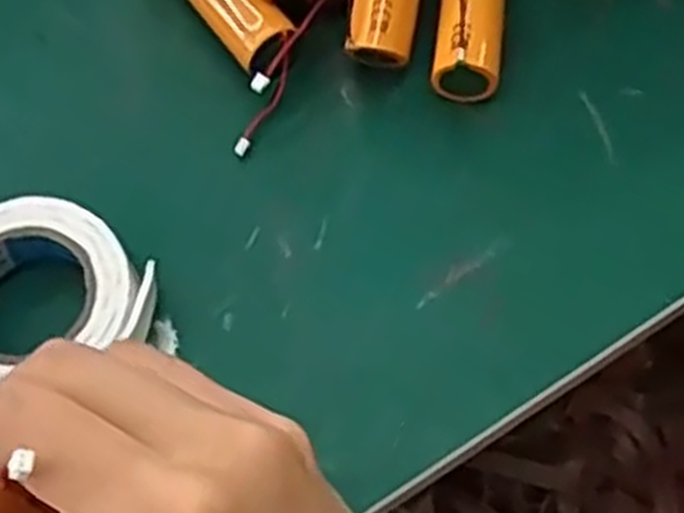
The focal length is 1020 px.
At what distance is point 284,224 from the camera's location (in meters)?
0.329

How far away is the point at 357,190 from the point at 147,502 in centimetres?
18.1

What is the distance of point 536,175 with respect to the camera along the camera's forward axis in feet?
1.101

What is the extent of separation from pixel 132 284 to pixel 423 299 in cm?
9.0

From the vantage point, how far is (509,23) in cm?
35.5

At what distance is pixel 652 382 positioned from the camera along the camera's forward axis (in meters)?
0.901

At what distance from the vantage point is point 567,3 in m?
0.360

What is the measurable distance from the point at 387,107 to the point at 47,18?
124 mm

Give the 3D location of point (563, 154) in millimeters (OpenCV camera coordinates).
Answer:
(73, -34, 338)

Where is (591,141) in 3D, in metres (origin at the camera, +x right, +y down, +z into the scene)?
(0.083, -0.038, 0.340)

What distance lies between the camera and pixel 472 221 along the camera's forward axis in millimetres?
329

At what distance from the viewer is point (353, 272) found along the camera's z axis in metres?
0.322

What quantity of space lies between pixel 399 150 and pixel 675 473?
2.070 feet

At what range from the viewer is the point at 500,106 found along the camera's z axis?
1.129 feet

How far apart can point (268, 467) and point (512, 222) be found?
6.64 inches

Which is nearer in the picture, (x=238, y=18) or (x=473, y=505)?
(x=238, y=18)

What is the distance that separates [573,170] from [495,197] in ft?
0.093

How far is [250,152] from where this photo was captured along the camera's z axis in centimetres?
33.9

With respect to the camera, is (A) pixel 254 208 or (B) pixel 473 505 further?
(B) pixel 473 505

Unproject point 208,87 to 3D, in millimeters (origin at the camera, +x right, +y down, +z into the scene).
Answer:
(-45, -57, 344)
